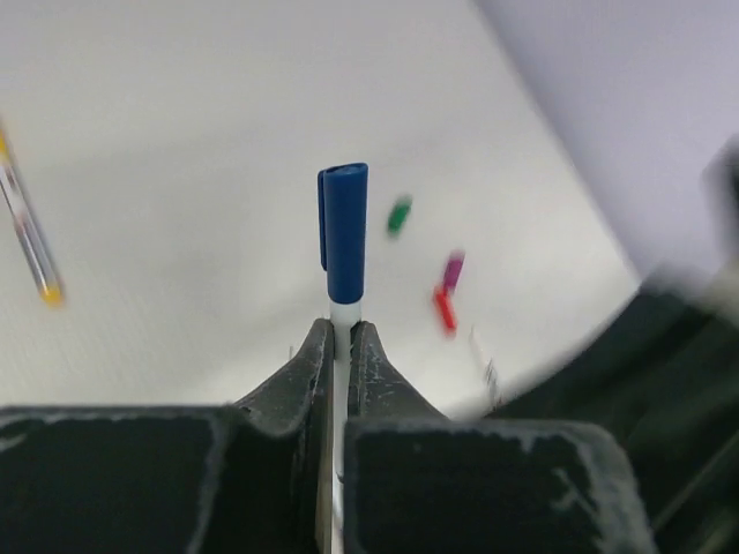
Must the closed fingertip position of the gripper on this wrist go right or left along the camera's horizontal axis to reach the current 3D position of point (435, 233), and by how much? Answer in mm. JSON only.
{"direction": "right", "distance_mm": 67}

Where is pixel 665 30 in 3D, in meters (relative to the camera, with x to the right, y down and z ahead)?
(0.361, -0.303, 0.543)

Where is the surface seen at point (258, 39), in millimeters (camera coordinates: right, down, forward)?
(-106, -232, 433)

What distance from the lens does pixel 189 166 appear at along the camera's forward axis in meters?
0.35

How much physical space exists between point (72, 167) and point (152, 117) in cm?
7.5

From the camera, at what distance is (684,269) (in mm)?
606

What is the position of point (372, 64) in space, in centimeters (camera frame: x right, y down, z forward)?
(0.5, -24.2, 50.4)

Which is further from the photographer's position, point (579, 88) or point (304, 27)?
point (579, 88)

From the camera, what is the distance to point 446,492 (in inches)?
1.22

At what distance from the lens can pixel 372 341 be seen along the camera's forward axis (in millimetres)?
125

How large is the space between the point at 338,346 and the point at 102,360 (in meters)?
0.23

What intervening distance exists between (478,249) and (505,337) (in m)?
0.10

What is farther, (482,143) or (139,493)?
(482,143)

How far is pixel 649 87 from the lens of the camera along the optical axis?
0.57 meters

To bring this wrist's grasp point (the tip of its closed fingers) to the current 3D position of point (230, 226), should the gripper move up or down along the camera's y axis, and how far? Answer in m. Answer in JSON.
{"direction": "up", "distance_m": 0.060}

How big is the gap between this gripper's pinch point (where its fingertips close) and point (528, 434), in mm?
116

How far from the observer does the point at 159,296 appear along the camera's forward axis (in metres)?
0.31

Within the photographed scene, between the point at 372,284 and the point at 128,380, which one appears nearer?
the point at 128,380

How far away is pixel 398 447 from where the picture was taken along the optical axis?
3.3 cm

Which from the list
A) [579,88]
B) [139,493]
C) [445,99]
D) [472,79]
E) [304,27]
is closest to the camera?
[139,493]

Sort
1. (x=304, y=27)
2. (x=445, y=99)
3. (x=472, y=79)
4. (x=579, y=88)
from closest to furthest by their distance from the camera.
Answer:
(x=304, y=27), (x=445, y=99), (x=472, y=79), (x=579, y=88)

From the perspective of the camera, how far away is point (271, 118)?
0.41 meters

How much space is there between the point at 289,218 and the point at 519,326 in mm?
259

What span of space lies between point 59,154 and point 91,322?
0.404 feet

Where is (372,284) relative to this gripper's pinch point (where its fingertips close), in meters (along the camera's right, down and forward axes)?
(0.002, -0.015, 0.247)

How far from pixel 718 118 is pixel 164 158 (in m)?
0.61

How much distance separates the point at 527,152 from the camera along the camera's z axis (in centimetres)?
59.4
